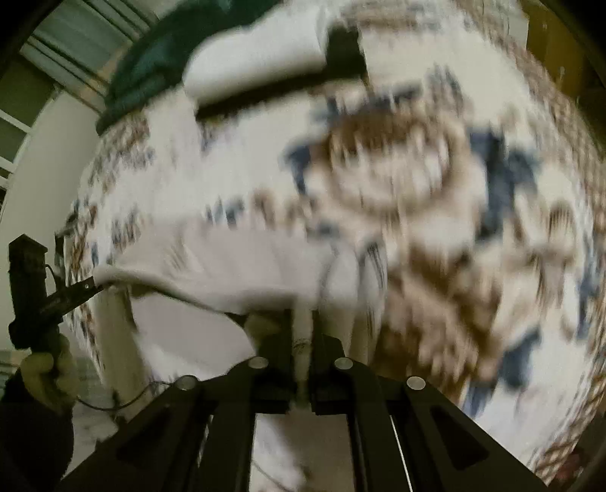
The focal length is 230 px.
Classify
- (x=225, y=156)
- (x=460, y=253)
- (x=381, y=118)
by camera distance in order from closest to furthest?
1. (x=460, y=253)
2. (x=381, y=118)
3. (x=225, y=156)

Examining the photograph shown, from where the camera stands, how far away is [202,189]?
33.1 cm

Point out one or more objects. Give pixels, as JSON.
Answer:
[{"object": "garment", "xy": [235, 276]}, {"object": "dark green cloth", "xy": [159, 57]}]

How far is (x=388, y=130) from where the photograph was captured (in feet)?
0.765

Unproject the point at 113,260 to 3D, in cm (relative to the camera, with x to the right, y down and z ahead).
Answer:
(-44.3, 1.0, 42.1)

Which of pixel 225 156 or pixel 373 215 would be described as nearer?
pixel 373 215

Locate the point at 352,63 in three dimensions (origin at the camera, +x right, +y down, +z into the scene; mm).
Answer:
(81, -297, 260)

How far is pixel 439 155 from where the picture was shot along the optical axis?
201 mm

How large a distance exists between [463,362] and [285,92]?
0.429m

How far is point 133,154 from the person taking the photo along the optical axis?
1.723 feet

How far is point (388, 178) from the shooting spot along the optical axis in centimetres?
22.1

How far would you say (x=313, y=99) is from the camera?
0.975 feet

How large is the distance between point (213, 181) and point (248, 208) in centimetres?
9.7

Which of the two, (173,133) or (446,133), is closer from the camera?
(446,133)

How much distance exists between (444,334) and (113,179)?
0.888 metres

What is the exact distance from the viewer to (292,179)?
0.877 feet

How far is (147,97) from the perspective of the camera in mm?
626

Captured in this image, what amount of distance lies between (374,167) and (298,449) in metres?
0.327
